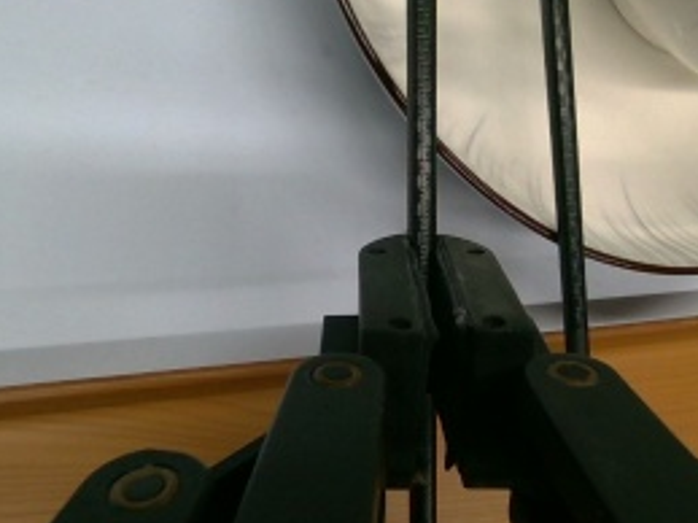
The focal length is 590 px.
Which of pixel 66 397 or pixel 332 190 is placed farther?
pixel 332 190

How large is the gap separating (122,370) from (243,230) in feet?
0.133

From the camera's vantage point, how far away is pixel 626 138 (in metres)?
0.159

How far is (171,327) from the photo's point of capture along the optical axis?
13.2cm

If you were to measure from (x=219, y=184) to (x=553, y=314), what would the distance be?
0.093 metres

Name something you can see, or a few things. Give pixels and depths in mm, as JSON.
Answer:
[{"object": "chopstick", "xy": [421, 111], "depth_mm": 100}, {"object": "plate", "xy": [645, 136], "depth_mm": 160}]

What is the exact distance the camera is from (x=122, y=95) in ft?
0.431

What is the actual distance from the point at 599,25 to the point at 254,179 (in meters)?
0.105

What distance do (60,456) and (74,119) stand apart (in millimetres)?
70

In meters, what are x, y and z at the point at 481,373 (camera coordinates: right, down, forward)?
(0.018, 0.015, 0.077)

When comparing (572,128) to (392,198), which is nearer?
(572,128)

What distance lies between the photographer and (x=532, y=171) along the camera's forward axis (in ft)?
0.486

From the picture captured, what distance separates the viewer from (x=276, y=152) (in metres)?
0.139

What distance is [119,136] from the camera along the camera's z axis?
0.428ft

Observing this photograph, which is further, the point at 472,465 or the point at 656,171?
the point at 656,171

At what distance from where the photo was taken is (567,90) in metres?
0.103

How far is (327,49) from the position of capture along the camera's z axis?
14.5 centimetres

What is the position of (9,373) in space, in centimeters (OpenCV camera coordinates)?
(-7.0, 2.3, 12.3)
